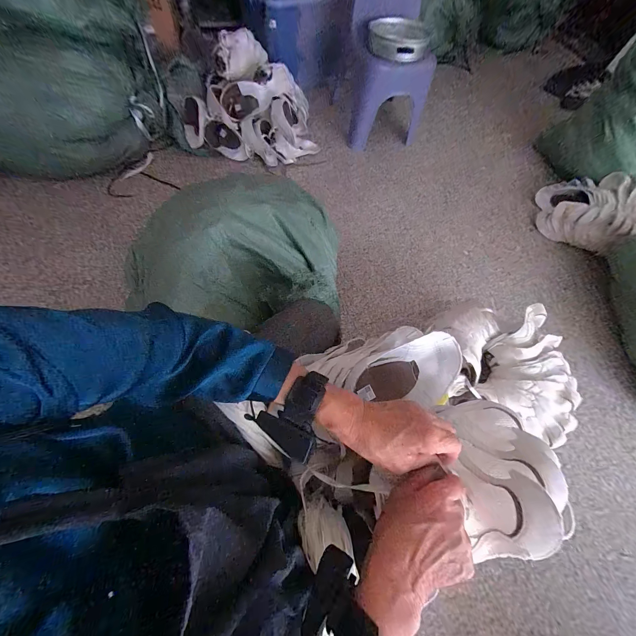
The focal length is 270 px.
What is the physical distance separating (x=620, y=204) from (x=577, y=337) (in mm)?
613

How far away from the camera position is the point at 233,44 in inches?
46.96

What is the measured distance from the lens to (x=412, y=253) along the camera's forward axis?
1.125 metres

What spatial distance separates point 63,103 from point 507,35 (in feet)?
7.843

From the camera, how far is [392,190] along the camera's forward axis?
4.154 ft

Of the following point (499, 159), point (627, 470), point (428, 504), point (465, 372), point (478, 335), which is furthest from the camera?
point (499, 159)

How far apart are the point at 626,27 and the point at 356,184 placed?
1781mm

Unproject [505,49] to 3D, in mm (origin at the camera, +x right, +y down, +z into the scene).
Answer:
(1183, -1692, 1730)

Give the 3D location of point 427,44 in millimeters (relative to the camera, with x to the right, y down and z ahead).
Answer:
(414, -1036, 1041)

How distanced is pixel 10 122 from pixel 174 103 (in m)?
0.595

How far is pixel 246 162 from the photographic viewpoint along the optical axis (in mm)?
1259

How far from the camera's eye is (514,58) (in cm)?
174.4

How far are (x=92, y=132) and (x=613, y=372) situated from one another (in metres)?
2.173

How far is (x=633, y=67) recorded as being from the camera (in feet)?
3.342

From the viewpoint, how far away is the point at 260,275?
0.616 m

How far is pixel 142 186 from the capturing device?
120.6cm

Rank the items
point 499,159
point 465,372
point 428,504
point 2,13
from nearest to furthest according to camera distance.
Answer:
point 428,504 < point 465,372 < point 2,13 < point 499,159

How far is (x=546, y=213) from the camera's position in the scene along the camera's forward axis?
1172 mm

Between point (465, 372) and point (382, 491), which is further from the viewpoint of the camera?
point (465, 372)

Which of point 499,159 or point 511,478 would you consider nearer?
point 511,478

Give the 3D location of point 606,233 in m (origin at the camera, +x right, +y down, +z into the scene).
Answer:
(1.131, -0.333, 1.076)

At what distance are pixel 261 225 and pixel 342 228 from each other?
57.9cm

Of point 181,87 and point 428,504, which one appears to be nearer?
point 428,504
